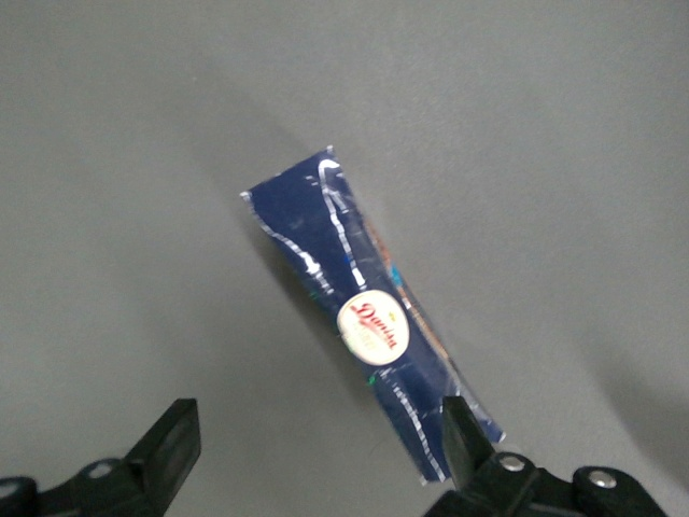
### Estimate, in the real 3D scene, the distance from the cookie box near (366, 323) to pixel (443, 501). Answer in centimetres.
Looks like 8.7 cm.

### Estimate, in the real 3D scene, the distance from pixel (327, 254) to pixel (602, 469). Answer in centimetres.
Looks like 10.9 cm.

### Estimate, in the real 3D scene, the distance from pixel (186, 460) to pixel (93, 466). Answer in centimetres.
Looks like 3.9 cm.

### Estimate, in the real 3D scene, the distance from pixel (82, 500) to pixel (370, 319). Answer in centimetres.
Looks like 10.5 cm.

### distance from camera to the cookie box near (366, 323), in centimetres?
That's 16.6 cm.

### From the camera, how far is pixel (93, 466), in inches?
About 4.1 in.

